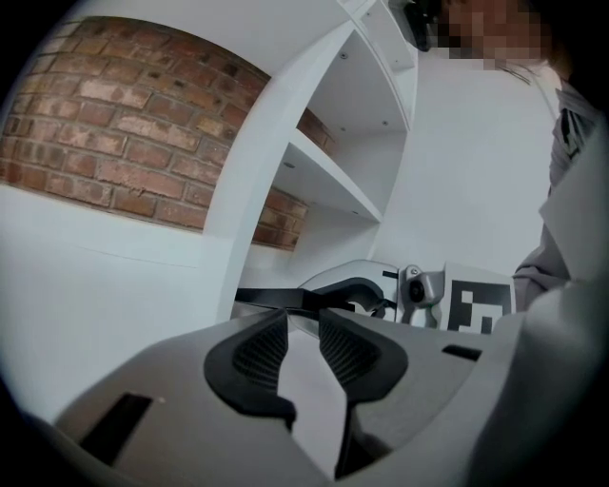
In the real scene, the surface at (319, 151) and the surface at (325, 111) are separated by 320 millimetres, point to point.
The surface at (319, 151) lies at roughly 126 millimetres from the camera.
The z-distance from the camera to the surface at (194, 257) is 276 millimetres.
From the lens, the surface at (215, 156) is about 298 millimetres away.
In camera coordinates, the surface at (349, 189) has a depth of 175 millimetres.
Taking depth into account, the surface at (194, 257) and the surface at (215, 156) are 253 millimetres apart.
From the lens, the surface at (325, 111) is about 305 millimetres away.
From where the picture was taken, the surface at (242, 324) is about 78 millimetres away.
